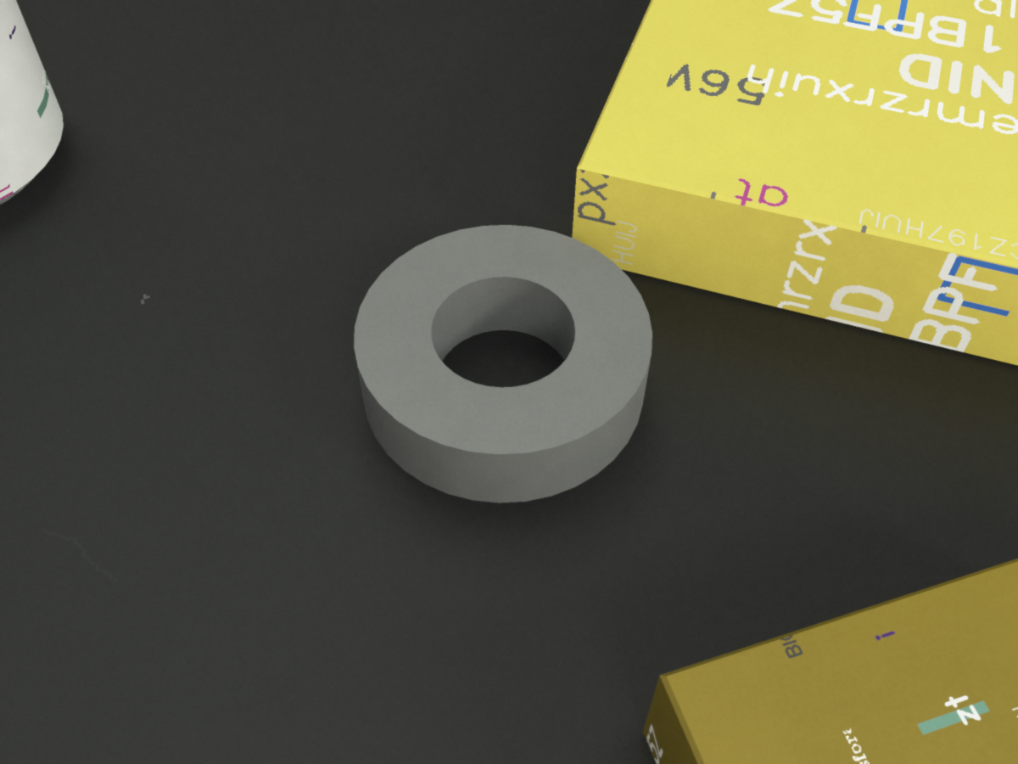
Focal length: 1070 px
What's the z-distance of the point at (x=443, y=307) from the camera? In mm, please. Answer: 243 millimeters
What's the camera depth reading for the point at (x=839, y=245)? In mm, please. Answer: 244 millimeters
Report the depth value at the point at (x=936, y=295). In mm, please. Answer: 246 millimeters
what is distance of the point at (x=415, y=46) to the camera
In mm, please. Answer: 331 millimeters
